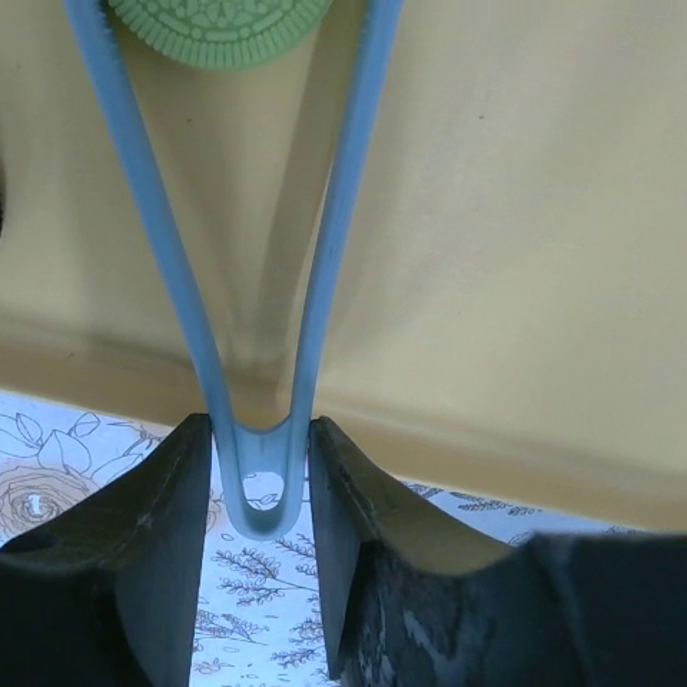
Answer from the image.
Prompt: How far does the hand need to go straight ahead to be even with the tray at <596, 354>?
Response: 2.3 cm

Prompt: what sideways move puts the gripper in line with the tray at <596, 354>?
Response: right: 9.0 cm

